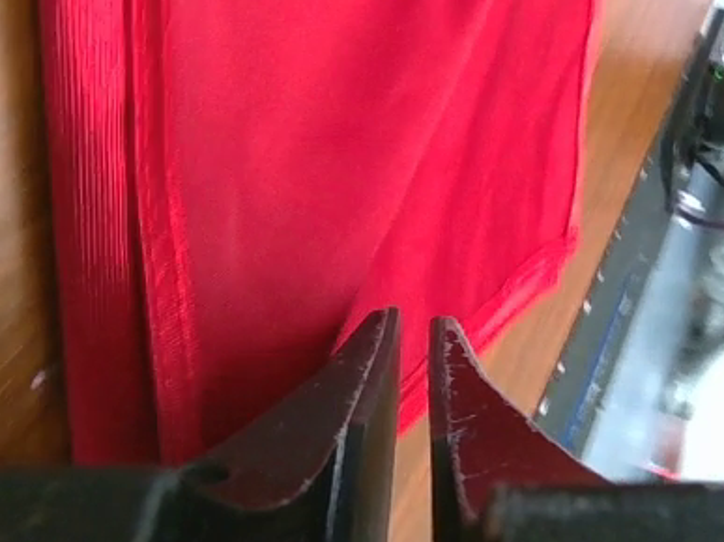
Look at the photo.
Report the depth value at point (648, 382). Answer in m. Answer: roughly 0.653 metres
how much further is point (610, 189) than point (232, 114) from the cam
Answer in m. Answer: roughly 0.261 metres
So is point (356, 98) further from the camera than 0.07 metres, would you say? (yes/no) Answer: yes
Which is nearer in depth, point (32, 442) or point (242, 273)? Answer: point (32, 442)
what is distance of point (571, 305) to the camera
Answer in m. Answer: roughly 0.364 metres
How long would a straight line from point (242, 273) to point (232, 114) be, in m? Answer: roughly 0.029 metres
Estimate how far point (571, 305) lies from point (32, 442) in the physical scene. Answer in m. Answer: roughly 0.297 metres
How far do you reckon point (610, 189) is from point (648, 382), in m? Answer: roughly 0.333 metres
